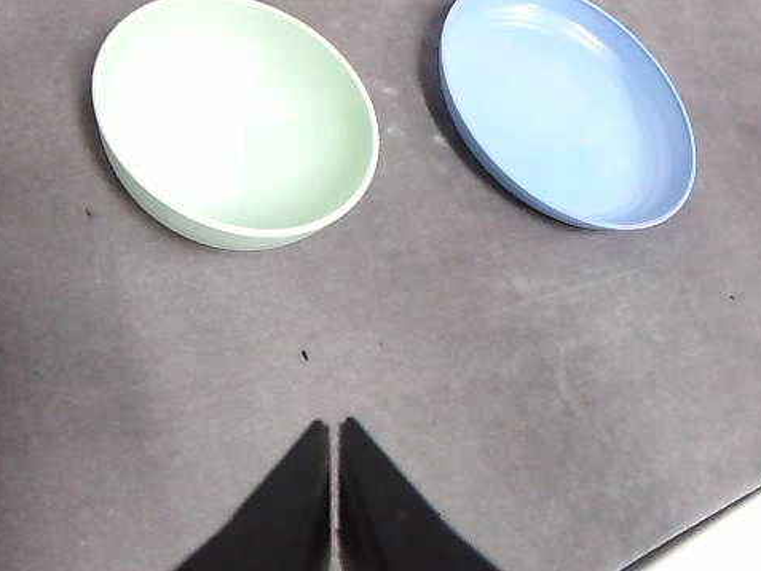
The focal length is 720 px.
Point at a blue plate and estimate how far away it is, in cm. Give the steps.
Location: (567, 101)
Endpoints: (456, 0), (672, 216)
Size in the image = sqrt((672 - 456)**2 + (216 - 0)**2) = 305 px
Actual size ~ 20.0 cm
Depth = focal length * actual size / size in the image = 720 * 20.0 / 305 = 47.2 cm
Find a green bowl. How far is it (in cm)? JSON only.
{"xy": [236, 117], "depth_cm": 39.2}
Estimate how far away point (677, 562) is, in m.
0.390
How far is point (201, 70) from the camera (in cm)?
38.2
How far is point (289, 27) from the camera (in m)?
0.376
